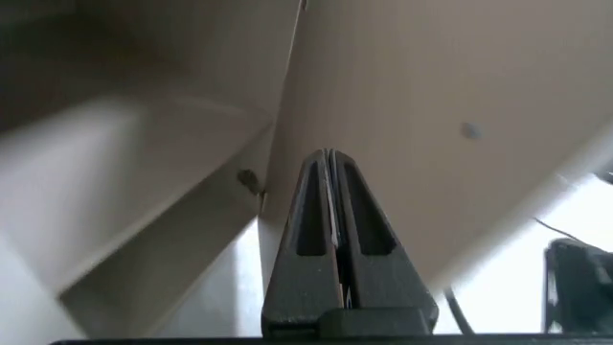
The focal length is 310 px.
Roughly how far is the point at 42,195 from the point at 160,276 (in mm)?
278

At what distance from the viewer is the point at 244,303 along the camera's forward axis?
28.22 inches

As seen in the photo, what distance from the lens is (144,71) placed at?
0.497m

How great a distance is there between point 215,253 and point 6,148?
350 millimetres

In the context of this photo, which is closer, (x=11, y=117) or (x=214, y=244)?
(x=11, y=117)

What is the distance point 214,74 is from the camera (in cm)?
52.0

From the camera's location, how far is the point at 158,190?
0.348 meters

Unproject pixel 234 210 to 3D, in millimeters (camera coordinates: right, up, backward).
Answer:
(-154, -72, -669)

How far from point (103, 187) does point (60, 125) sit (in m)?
0.116

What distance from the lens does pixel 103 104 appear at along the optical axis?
41.7cm

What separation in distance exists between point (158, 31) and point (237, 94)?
0.158 metres

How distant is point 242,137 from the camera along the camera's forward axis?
0.468 m

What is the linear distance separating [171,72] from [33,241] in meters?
0.342

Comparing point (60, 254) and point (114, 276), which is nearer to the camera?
point (60, 254)

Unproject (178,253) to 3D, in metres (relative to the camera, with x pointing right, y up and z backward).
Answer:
(-0.232, -0.140, -0.567)

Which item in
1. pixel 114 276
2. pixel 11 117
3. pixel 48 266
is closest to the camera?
pixel 48 266

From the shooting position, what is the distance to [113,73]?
47.0 centimetres

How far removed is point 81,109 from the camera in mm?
399

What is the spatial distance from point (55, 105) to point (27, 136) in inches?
2.59

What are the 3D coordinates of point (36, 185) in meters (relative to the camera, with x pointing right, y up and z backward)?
(-0.266, -0.009, -0.305)

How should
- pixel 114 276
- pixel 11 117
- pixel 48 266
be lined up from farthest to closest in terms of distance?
1. pixel 114 276
2. pixel 11 117
3. pixel 48 266

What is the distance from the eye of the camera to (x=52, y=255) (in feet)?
0.865

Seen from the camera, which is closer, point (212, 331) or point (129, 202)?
point (129, 202)
